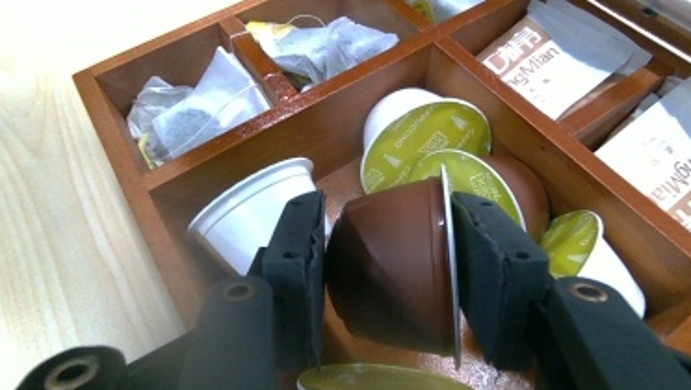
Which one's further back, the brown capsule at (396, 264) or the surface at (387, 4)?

The surface at (387, 4) is deeper.

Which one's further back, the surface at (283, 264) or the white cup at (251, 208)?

The white cup at (251, 208) is deeper.

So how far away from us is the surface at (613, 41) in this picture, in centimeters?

It's about 15.7 cm away.

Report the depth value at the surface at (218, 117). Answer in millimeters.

About 159 mm from the camera.

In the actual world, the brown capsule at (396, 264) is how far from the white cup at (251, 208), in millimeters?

Straight line: 60 mm.

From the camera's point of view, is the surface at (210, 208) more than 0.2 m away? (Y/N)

N

